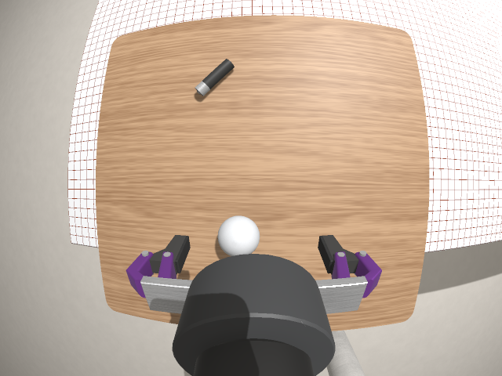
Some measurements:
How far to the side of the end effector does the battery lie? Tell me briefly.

For the battery: 44 millimeters to the left.

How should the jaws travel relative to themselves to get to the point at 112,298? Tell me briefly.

197 millimeters to the left, 150 millimeters down and 66 millimeters forward in the hand's frame.

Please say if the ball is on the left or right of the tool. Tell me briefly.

Left for the ball.

